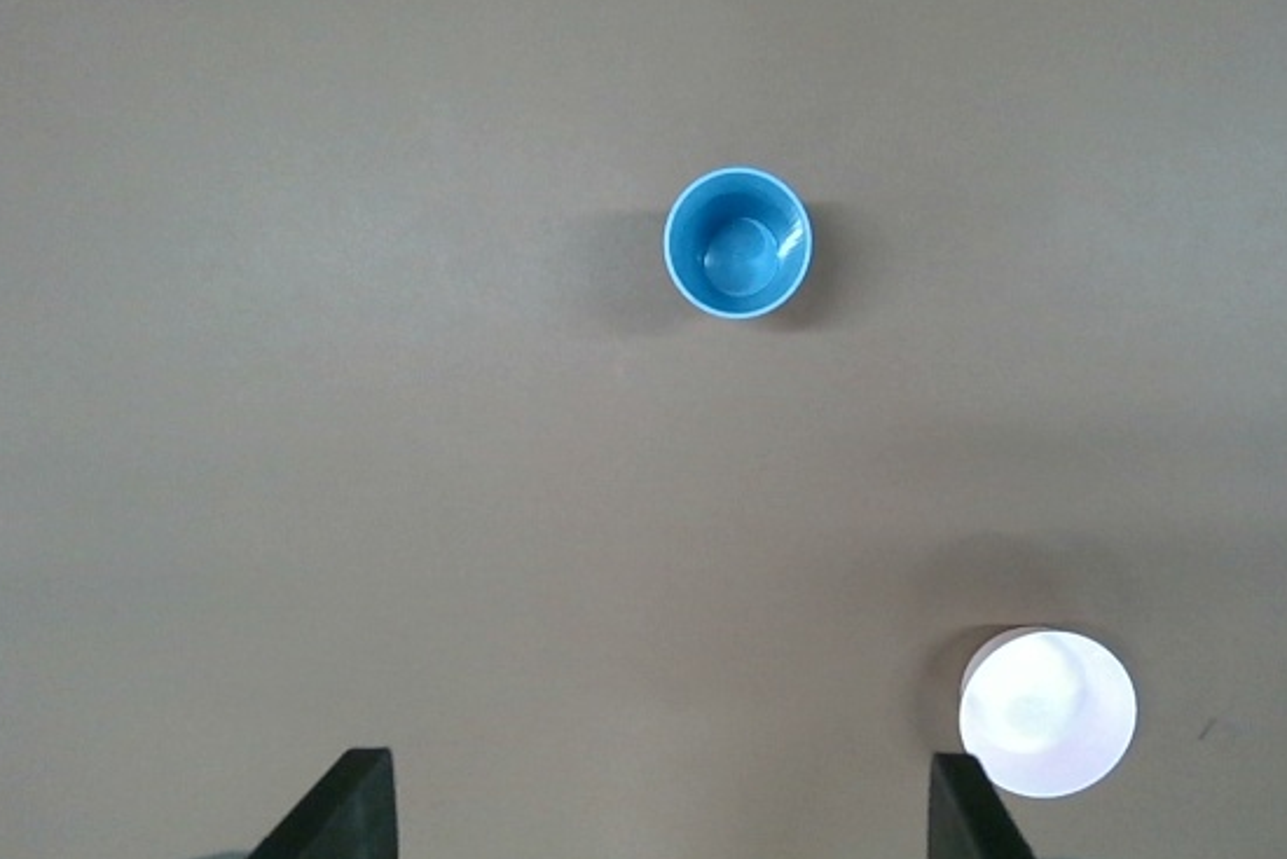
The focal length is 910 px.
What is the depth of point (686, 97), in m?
0.597
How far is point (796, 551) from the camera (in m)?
0.645
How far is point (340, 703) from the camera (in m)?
0.672
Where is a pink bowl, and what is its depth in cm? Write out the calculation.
Location: (1047, 712)
Opposite edges: (960, 712), (1138, 712)
Size in pixels = 1138 − 960 = 178 px
Actual size ≈ 12.1 cm
Depth = focal length × actual size / size in pixels = 910 × 12.1 / 178 = 61.9 cm
